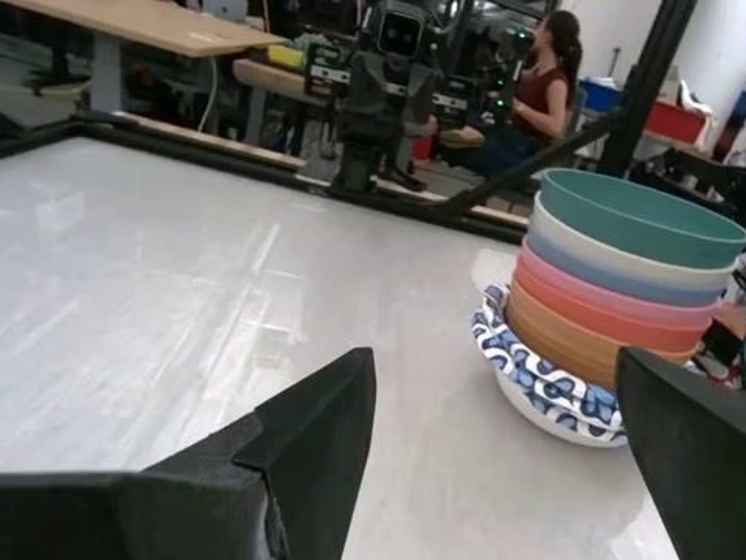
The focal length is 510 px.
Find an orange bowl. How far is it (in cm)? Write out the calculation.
Position in the image: (647, 335)
Edges: (517, 282), (691, 345)
Apparent span = sqrt((691 - 517)^2 + (345 - 282)^2) = 185 px
Actual span: about 12.9 cm
Distance from the camera = focal length * actual span / apparent span = 510 * 12.9 / 185 = 35.6 cm
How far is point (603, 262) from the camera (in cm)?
32.9
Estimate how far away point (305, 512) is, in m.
0.070
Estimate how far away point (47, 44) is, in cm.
336.6
